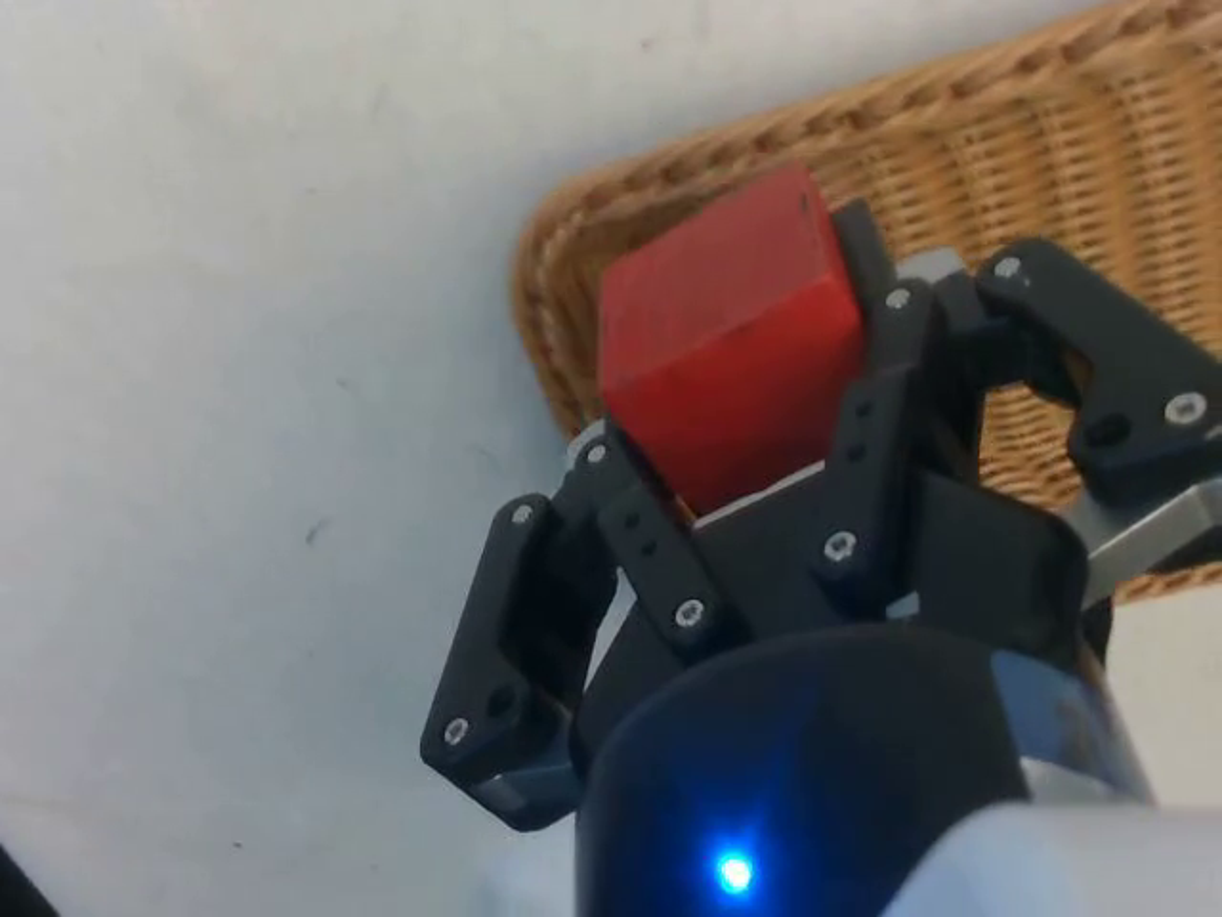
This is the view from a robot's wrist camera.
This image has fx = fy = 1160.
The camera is 34.6 centimetres above the table.
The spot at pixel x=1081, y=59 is 5.4 centimetres above the table.
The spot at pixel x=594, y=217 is 6.1 centimetres above the table.
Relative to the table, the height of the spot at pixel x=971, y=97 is 5.6 centimetres.
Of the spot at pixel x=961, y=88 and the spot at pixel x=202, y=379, the spot at pixel x=202, y=379 is lower.
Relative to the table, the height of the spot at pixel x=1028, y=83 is 5.5 centimetres.
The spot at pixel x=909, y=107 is 5.6 centimetres above the table.
